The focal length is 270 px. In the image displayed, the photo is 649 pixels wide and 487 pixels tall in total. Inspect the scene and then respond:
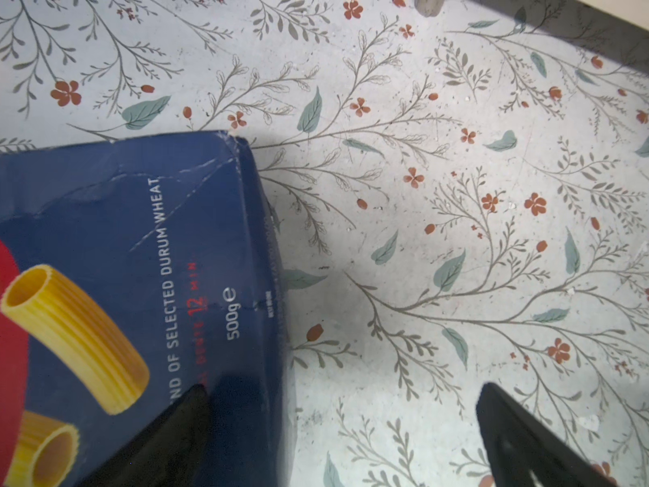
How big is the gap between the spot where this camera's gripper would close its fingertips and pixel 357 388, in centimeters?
7.9

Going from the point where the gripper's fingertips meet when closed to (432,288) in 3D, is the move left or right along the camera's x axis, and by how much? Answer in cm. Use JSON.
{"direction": "right", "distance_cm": 6.6}

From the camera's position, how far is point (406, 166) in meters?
0.19

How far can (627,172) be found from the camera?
0.647ft

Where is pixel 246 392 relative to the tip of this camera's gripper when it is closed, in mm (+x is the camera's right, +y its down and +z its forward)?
(-33, -2, 3)

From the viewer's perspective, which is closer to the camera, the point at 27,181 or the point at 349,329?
the point at 27,181

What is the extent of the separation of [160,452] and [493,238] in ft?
0.67

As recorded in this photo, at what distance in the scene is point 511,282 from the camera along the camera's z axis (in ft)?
0.59

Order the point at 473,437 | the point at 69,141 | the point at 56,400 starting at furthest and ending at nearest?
the point at 69,141 → the point at 473,437 → the point at 56,400

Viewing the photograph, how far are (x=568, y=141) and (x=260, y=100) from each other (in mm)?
237

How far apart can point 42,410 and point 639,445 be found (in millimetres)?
314

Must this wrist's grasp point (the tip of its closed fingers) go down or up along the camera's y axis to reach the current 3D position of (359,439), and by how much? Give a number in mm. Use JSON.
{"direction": "down", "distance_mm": 57}

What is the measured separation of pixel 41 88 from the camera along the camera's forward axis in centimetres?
19.2

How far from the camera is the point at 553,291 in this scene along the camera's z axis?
0.588ft

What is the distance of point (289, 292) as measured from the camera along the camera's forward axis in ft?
0.57

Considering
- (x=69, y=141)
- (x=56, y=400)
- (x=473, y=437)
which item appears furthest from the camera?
(x=69, y=141)

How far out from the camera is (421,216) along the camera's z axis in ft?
0.61

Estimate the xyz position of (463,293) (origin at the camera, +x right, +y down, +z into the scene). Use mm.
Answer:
(94, 31, 177)

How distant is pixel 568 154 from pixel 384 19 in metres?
0.17

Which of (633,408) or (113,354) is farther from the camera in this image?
(633,408)

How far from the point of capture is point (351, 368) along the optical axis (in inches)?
6.58

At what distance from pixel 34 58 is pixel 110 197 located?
6.71 inches

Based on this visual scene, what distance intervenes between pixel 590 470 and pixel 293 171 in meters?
0.18

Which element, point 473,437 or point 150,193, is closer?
point 150,193

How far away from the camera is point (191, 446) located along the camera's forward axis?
3.40 inches

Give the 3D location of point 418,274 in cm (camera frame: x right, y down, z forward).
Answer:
(6.3, 2.0, 17.8)

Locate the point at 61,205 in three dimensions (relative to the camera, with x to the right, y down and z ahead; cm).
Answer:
(-9.8, -1.4, 11.0)
